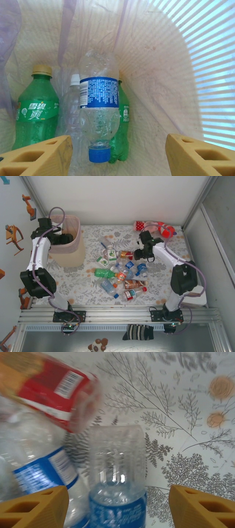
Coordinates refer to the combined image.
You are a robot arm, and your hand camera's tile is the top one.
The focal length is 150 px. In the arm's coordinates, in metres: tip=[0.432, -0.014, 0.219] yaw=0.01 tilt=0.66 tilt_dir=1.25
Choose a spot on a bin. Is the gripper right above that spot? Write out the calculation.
Bin: pixel (165, 73)
Going straight down, the gripper lands at: (99, 127)
Error right in the image ≈ 0.071 m
Error up in the image ≈ 0.063 m
Image right, in the arm's axes = (cos(yaw), sin(yaw)) = (cos(0.01), sin(0.01)) = (1.000, 0.010)
Image up, in the arm's axes = (-sin(yaw), cos(yaw)) = (-0.010, 1.000)
Move = error right · image right + error up · image up = 0.071 · (1.000, 0.010) + 0.063 · (-0.010, 1.000) = (0.070, 0.064) m
Target = tip + move = (0.432, -0.014) + (0.070, 0.064) = (0.502, 0.050) m
Distance to move = √(0.070² + 0.064²) = 0.095 m
Lined up (within 0.02 m)? 0.095 ≥ 0.02, so no
